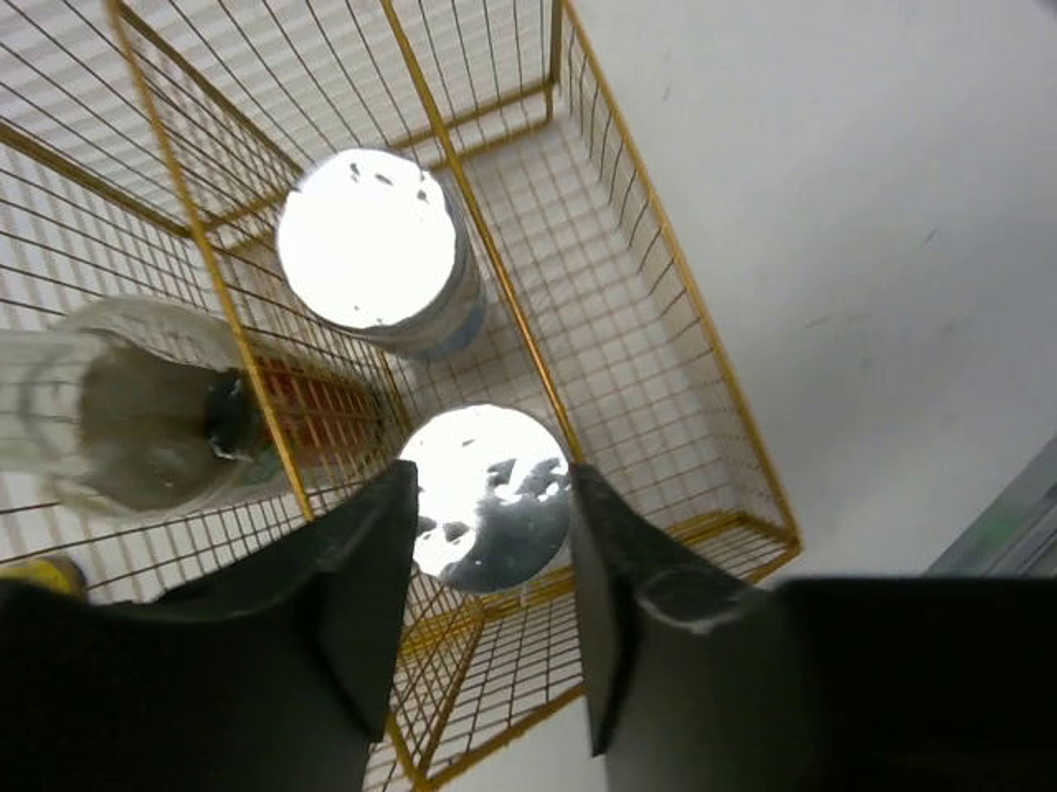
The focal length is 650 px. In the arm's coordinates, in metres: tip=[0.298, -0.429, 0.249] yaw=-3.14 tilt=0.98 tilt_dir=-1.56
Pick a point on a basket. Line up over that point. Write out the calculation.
Basket: pixel (299, 81)
Where the gripper would land: (500, 473)
Offset right in the image ≈ -0.131 m
Offset up in the image ≈ 0.234 m
Image right, in the arm's axes = (cos(yaw), sin(yaw)) = (cos(-3.14), sin(-3.14)) = (-1.000, -0.002)
Image up, in the arm's axes = (-sin(yaw), cos(yaw)) = (0.002, -1.000)
Move = offset right × image right + offset up × image up = -0.131 × (-1.000, -0.002) + 0.234 × (0.002, -1.000) = (0.131, -0.234) m
Goal = tip + move = (0.298, -0.429) + (0.131, -0.234) = (0.429, -0.663) m
Length of the move = √(0.131² + (-0.234)²) = 0.268 m
Lined up before moving (within 0.02 m)? 0.268 ≥ 0.02, so no
